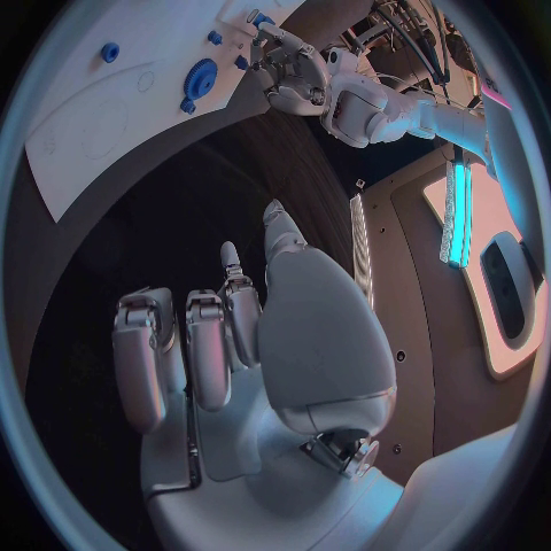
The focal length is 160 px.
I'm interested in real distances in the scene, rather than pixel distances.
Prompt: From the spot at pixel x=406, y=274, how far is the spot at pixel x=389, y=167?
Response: Approximately 1.825 m.

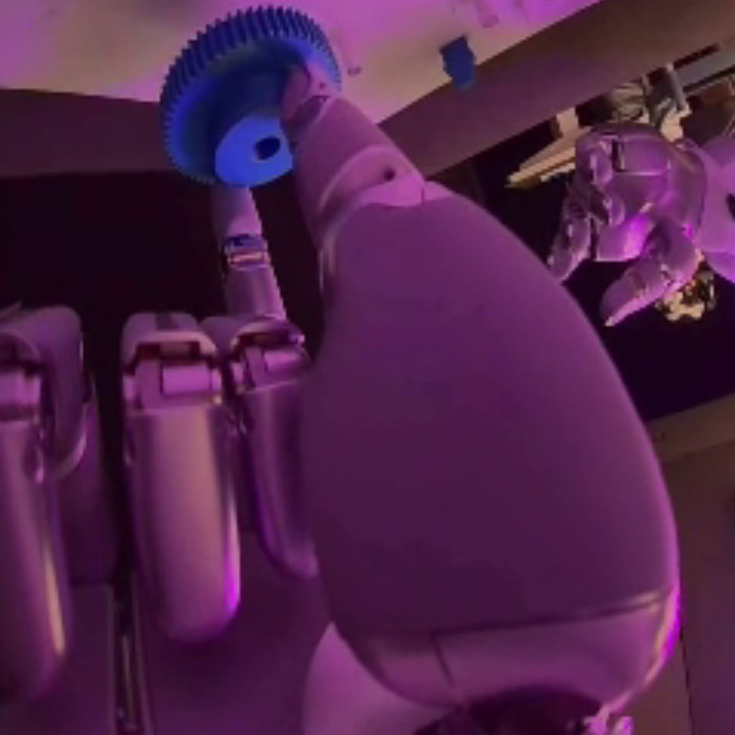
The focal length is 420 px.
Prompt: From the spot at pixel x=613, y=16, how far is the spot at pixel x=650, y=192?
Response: Approximately 0.135 m.

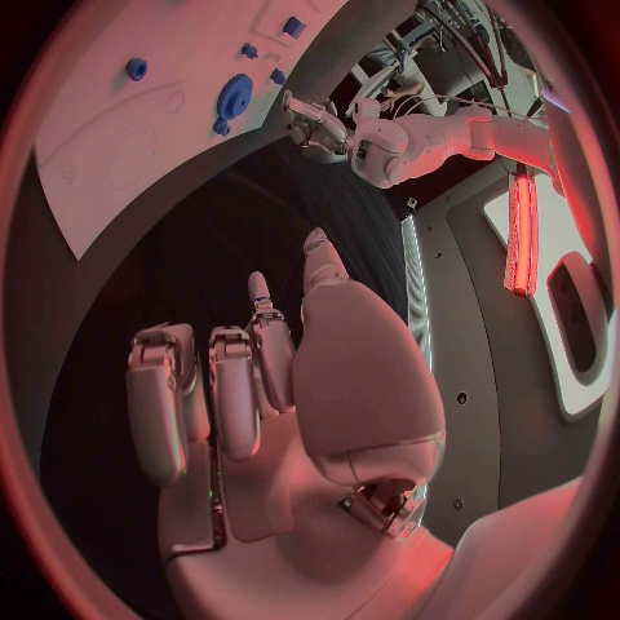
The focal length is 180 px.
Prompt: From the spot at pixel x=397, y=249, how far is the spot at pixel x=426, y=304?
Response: Approximately 0.724 m.

